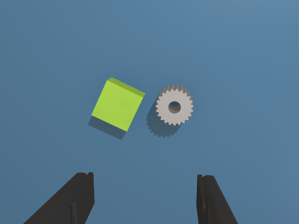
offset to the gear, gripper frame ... 0.013 m right, then 0.001 m up, then 0.111 m forward.
